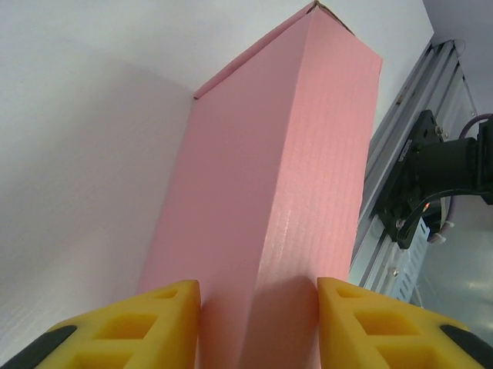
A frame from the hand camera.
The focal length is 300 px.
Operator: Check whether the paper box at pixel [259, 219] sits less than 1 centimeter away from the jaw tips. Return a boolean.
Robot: false
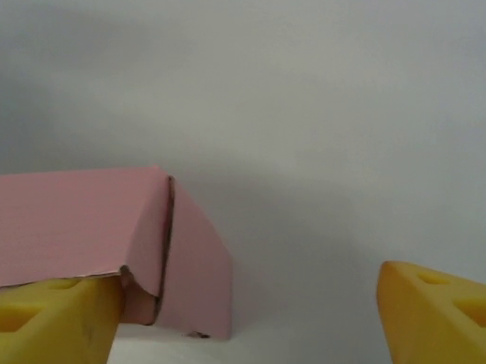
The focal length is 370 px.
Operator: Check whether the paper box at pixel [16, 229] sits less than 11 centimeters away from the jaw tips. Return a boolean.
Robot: true
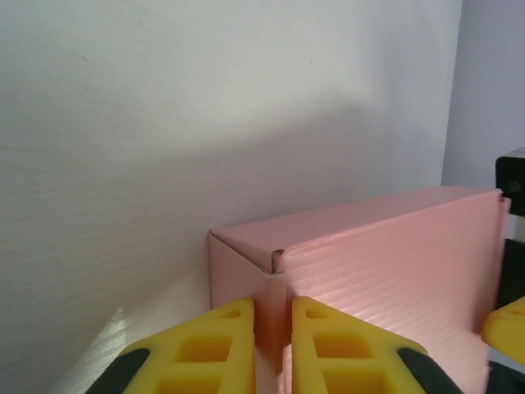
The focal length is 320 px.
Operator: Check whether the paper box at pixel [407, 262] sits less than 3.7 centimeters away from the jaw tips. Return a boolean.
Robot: false
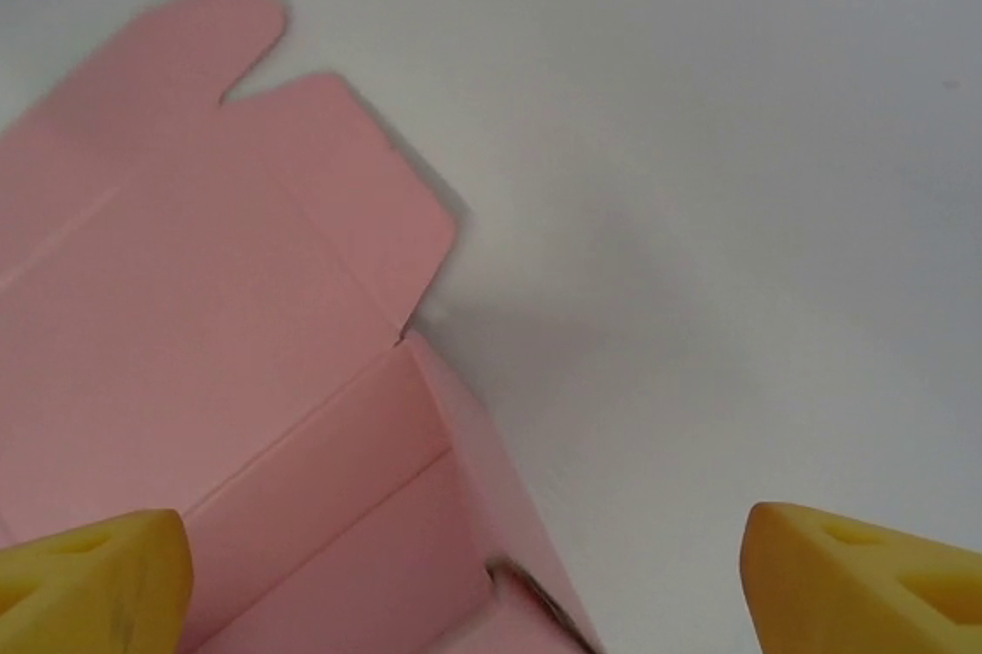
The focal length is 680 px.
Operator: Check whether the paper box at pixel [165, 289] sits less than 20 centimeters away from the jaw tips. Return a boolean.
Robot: true
